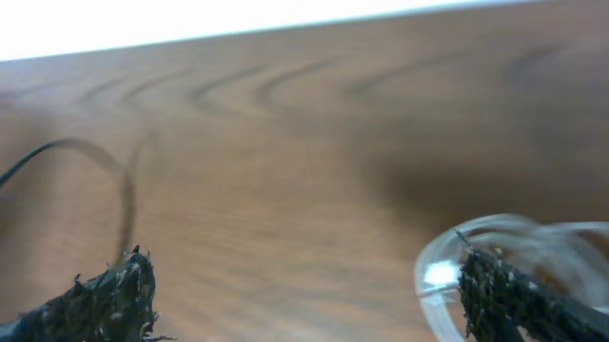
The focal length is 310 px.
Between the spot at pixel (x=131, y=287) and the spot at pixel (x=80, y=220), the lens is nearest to the spot at pixel (x=131, y=287).
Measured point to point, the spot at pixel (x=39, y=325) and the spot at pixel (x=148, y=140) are 35.0 centimetres apart.
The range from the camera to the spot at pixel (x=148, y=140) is 37.3 centimetres.
